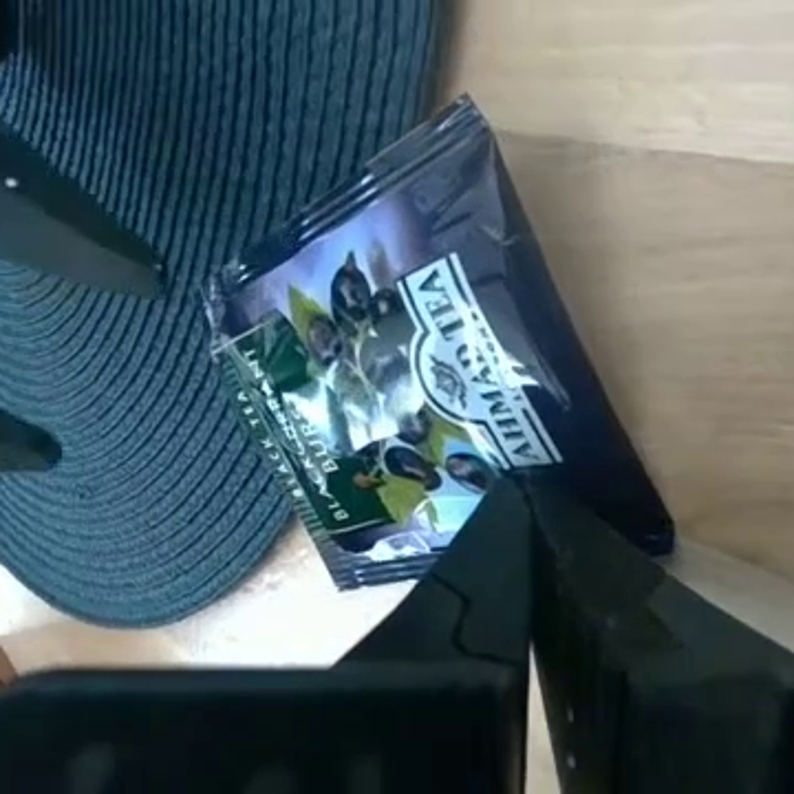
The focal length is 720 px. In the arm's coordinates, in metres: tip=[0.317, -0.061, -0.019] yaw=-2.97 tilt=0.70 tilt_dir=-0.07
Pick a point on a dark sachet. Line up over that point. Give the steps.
Dark sachet: at (406, 371)
Spot straight below the gripper: (537, 516)
Offset right in the image ≈ -0.017 m
Offset up in the image ≈ 0.022 m
Image right, in the arm's axes = (cos(yaw), sin(yaw)) = (cos(-2.97), sin(-2.97)) = (-0.985, -0.171)
Image up, in the arm's axes = (-sin(yaw), cos(yaw)) = (0.171, -0.985)
Move = offset right × image right + offset up × image up = -0.017 × (-0.985, -0.171) + 0.022 × (0.171, -0.985) = (0.021, -0.019) m
Goal = tip + move = (0.317, -0.061) + (0.021, -0.019) = (0.338, -0.080) m
Length of the move = √(0.021² + (-0.019)²) = 0.028 m
Already lined up (within 0.02 m)? 0.028 ≥ 0.02, so no
